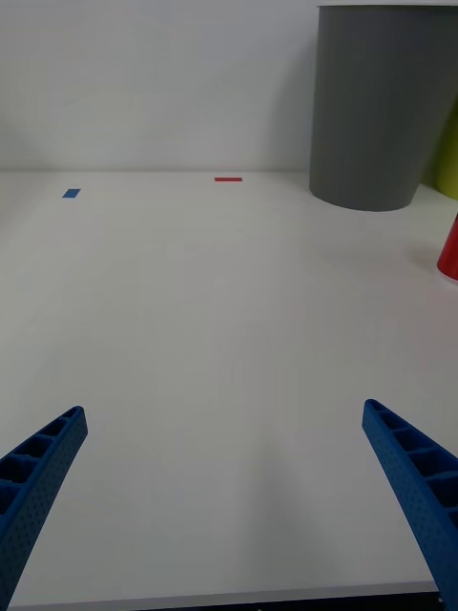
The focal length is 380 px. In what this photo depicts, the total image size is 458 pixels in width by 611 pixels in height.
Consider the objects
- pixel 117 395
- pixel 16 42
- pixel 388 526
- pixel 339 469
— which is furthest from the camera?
pixel 16 42

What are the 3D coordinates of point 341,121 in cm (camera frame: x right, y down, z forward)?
(14.4, -23.6, 47.3)

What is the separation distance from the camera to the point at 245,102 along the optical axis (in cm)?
58.8

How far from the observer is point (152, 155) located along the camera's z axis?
2.059 feet

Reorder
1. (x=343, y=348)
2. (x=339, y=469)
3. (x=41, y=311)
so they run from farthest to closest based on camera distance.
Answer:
(x=41, y=311) > (x=343, y=348) > (x=339, y=469)

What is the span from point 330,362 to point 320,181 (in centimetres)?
34.8

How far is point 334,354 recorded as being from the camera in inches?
11.52

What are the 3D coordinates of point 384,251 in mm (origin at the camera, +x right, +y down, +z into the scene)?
(180, -64, 430)

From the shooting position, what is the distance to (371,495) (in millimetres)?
205

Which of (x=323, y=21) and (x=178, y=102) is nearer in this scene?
(x=323, y=21)

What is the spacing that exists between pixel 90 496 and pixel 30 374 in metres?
0.111

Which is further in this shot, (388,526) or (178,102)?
(178,102)

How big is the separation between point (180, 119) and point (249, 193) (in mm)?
169

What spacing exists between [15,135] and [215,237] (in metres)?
0.409

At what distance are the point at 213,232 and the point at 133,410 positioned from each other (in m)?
0.269

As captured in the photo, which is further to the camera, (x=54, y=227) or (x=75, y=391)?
(x=54, y=227)

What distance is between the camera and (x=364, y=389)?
0.868 ft

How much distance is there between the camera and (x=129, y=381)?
268 mm

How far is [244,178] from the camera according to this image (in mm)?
627

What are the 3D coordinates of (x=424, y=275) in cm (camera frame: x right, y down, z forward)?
(20.6, -3.4, 39.0)

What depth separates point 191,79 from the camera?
1.852ft

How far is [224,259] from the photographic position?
40.8 cm

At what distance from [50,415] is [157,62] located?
53.0 centimetres
